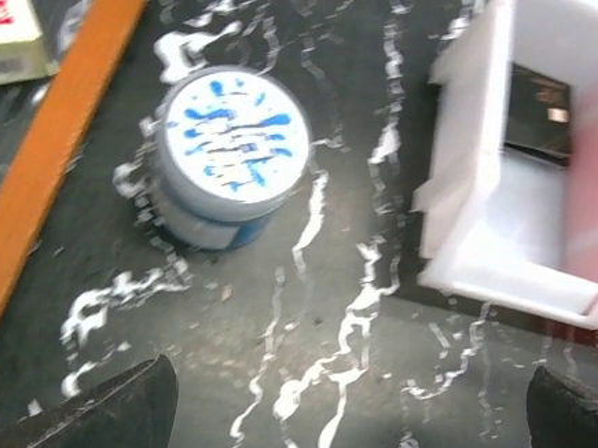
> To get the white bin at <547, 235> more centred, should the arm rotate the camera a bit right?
Yes
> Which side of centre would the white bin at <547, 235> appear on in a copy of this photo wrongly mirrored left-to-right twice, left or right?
Right
